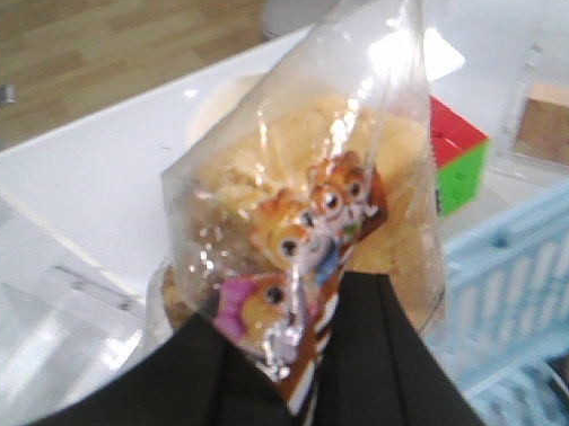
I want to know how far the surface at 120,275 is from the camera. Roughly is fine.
22 inches.
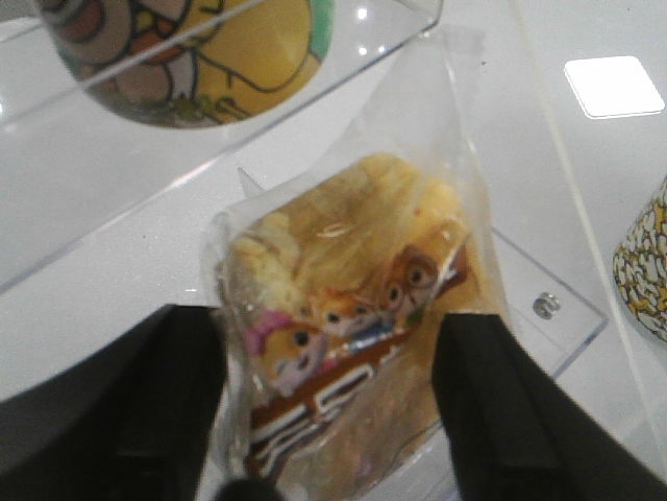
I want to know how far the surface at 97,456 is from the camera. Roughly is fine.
3 inches.
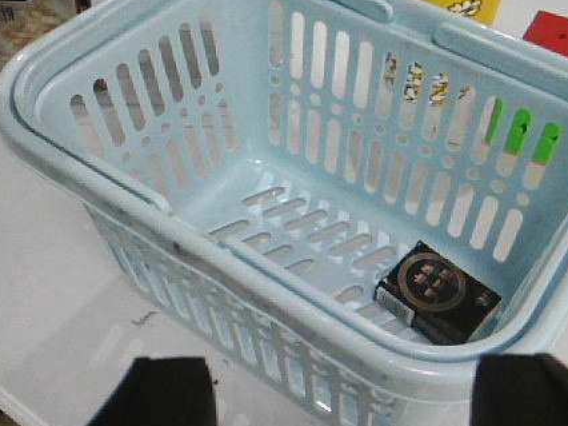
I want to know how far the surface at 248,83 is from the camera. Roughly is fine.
20 inches.
